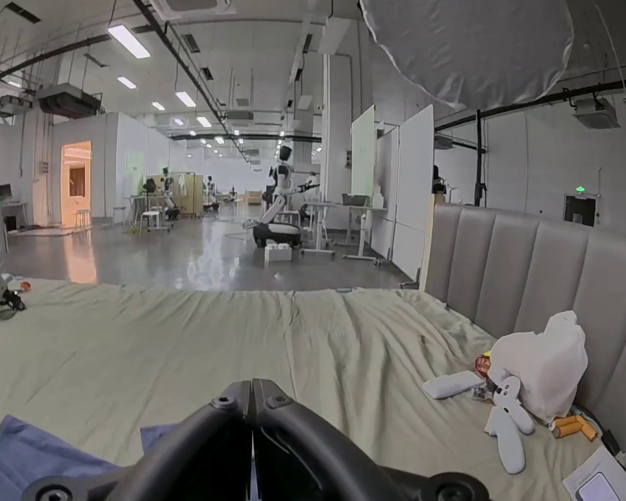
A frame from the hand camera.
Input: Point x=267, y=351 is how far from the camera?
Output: 59.3 cm.
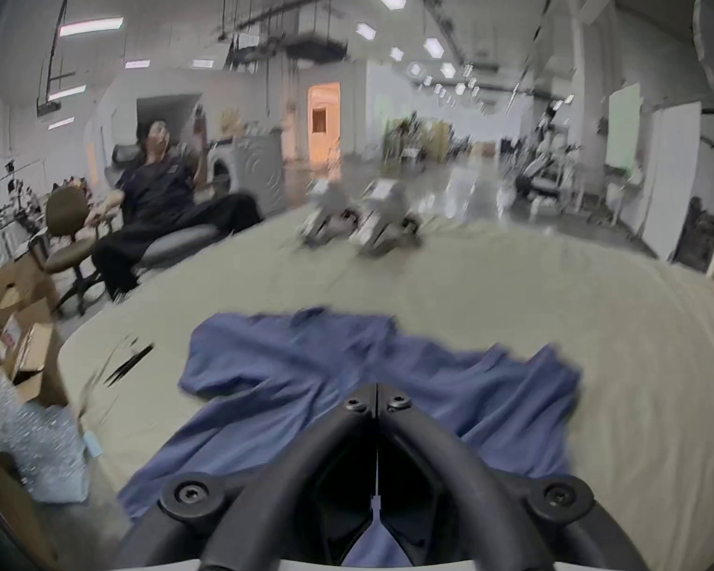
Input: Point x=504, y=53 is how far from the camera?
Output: 411.9 cm.
